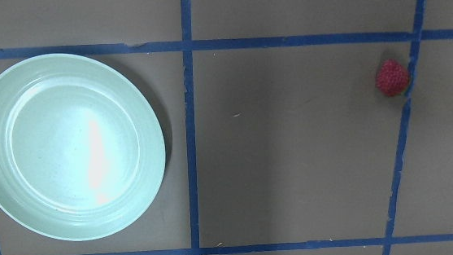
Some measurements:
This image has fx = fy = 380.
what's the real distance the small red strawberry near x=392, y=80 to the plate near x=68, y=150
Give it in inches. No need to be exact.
14

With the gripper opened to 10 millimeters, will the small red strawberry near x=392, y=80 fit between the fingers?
No.

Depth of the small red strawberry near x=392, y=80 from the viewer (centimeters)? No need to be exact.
38

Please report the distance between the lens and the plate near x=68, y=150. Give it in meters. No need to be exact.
0.42

